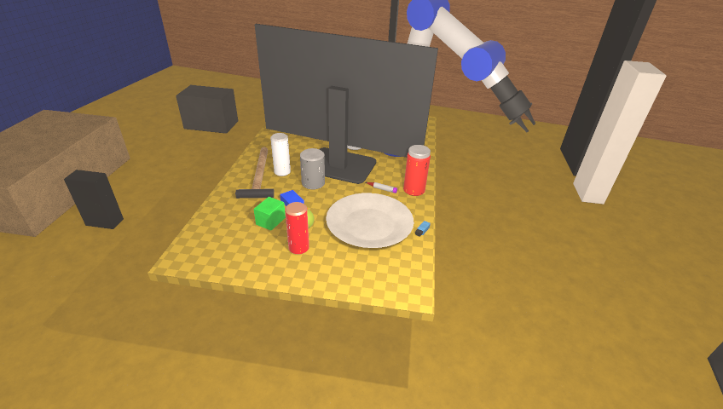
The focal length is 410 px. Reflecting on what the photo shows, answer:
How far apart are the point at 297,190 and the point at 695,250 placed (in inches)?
83.46

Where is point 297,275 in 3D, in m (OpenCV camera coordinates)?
(-0.154, 0.172, 0.989)

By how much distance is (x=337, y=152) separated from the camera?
4.391 feet

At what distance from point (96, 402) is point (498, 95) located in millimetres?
1622

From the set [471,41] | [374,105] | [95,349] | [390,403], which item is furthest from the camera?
[95,349]

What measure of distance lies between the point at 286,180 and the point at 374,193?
30.0 cm

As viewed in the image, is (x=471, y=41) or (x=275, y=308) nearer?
(x=471, y=41)

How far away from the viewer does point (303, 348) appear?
1.572 meters

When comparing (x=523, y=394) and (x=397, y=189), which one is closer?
(x=397, y=189)

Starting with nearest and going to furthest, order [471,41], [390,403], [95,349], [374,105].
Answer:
1. [471,41]
2. [374,105]
3. [390,403]
4. [95,349]

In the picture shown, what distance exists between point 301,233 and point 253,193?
0.294 m

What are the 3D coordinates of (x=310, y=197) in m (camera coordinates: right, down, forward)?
(-0.155, -0.022, 1.250)

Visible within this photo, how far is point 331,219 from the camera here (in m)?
1.137

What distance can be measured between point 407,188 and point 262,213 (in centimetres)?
44.8

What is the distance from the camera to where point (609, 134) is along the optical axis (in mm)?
2195

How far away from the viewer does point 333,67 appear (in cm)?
120.6

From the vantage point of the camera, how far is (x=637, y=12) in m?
2.107

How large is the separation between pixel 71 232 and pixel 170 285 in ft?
2.302

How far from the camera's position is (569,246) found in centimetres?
210.7

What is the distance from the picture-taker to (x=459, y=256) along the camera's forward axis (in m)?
2.015

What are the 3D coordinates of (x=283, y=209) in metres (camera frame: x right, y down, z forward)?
(-0.217, 0.013, 1.139)

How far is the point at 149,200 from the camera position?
2287mm
